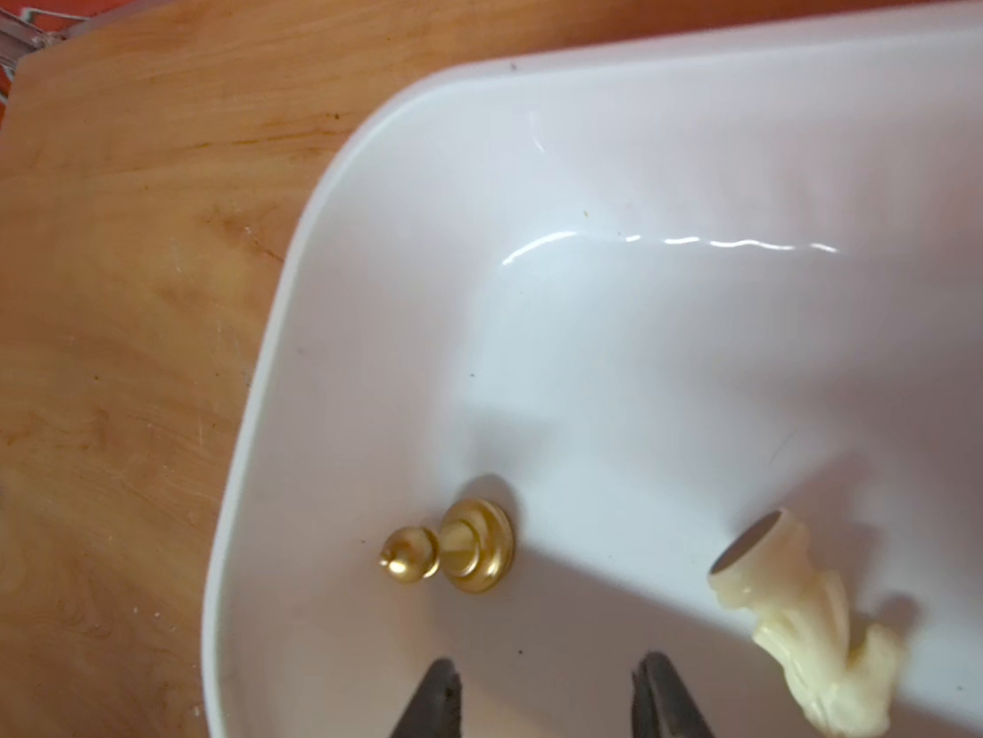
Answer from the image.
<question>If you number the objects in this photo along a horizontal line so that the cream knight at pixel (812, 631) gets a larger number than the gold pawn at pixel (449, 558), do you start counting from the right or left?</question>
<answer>left</answer>
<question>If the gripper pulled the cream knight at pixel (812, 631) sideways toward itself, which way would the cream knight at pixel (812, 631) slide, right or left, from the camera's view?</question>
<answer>left</answer>
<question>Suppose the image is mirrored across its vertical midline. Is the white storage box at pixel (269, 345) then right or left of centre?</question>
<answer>right</answer>
